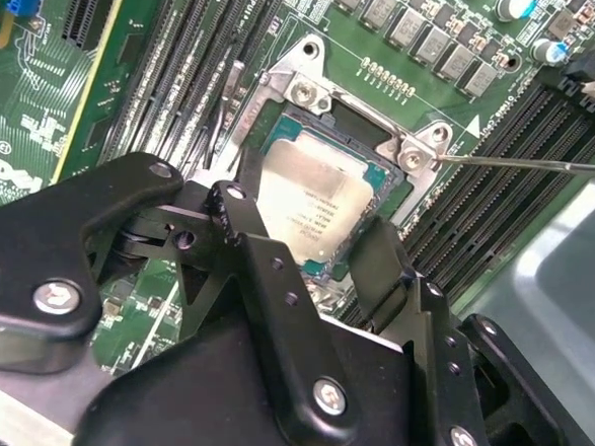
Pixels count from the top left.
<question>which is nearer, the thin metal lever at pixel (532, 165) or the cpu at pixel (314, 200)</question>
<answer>The thin metal lever, I think.</answer>
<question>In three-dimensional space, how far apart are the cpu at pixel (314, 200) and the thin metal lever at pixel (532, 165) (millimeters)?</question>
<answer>About 72 millimeters.</answer>
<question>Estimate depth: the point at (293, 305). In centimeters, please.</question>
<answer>I'd estimate 7.6 centimeters.</answer>
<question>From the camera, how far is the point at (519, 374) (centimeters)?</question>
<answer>The point at (519, 374) sits about 10.1 centimeters away.</answer>
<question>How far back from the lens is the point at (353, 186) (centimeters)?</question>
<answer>Approximately 15.2 centimeters.</answer>
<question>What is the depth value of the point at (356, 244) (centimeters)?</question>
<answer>16.4 centimeters from the camera.</answer>
